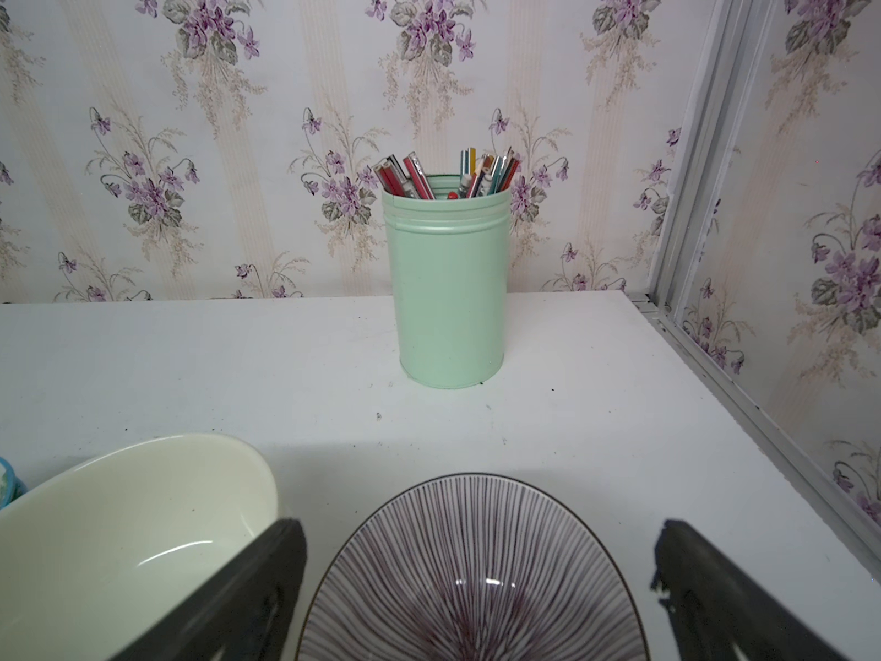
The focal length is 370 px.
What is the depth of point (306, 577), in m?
0.21
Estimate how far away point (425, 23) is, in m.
0.39
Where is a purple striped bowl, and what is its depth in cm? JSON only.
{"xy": [473, 572], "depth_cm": 17.2}
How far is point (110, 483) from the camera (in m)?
0.16
